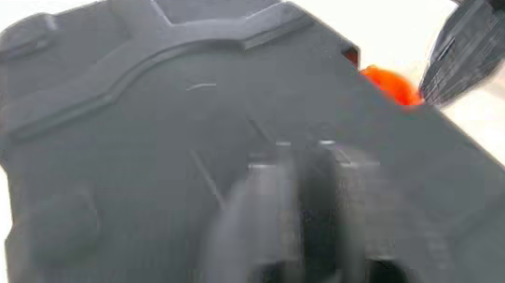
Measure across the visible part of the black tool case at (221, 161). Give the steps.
Real size: about 14.7 cm
Opposite edges: (4, 168), (484, 153)
Apparent size = sqrt((484 - 4)^2 + (168 - 153)^2) = 480 px
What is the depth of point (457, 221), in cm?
9.3
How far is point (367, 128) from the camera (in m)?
0.113
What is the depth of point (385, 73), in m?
0.153
